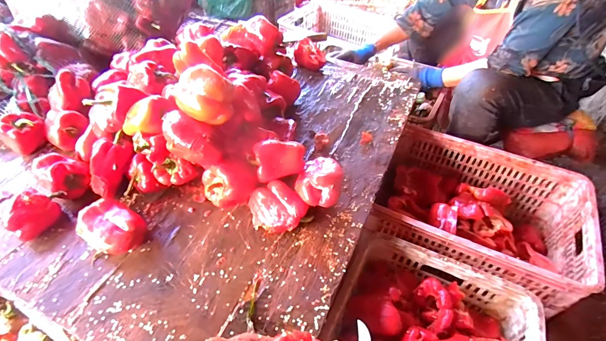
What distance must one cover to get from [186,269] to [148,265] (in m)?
0.068

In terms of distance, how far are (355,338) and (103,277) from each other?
1.526ft

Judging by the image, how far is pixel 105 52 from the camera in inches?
39.90

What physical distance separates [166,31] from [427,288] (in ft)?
3.685

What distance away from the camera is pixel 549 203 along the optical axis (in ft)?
3.140

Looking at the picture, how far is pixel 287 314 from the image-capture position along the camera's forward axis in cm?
55.6

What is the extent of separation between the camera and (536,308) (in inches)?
25.11

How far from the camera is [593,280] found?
0.687 meters

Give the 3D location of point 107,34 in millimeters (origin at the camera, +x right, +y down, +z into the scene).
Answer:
(-586, -408, 1005)

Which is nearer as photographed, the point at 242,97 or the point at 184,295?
the point at 184,295

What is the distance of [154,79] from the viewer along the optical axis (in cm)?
75.3

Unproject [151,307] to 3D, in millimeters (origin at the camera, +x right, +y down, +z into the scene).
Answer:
(-252, 228, 559)

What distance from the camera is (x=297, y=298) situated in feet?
1.873

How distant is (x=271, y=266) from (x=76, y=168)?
0.457 m

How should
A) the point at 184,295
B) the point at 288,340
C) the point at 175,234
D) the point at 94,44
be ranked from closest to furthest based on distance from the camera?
the point at 288,340 → the point at 184,295 → the point at 175,234 → the point at 94,44

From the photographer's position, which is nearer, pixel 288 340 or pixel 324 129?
pixel 288 340

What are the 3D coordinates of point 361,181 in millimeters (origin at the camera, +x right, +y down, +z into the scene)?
(132, 24, 752)

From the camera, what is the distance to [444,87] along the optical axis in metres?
1.116

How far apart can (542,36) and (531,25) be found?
41 millimetres

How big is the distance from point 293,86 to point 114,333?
69.1 cm

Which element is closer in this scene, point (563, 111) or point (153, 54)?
point (153, 54)

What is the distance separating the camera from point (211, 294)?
574 mm

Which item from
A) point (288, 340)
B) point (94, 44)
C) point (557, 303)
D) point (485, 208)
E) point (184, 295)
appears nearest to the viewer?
point (288, 340)
